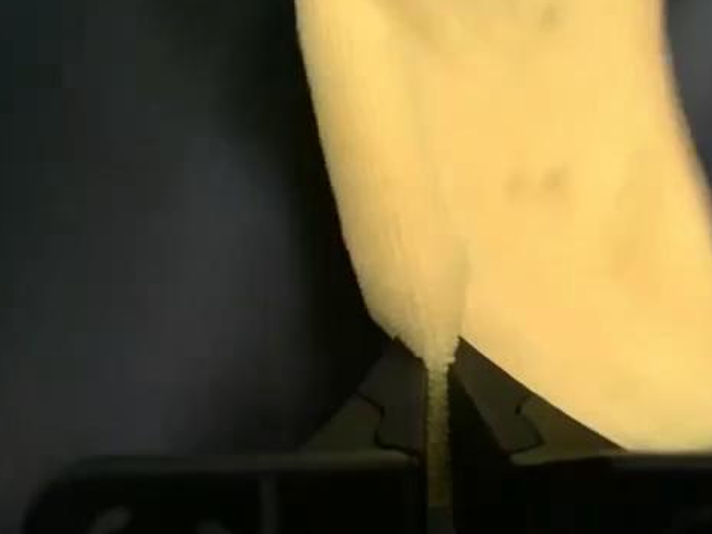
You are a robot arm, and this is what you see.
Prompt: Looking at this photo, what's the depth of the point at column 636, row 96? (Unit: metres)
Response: 0.178 m

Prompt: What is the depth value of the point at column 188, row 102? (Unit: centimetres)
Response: 15.4 cm

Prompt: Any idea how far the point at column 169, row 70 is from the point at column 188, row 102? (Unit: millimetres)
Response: 13 mm

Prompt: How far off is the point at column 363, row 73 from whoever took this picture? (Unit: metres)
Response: 0.133 m

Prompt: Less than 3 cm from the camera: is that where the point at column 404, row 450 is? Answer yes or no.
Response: No

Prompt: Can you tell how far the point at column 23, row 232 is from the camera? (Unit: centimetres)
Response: 12.9 cm

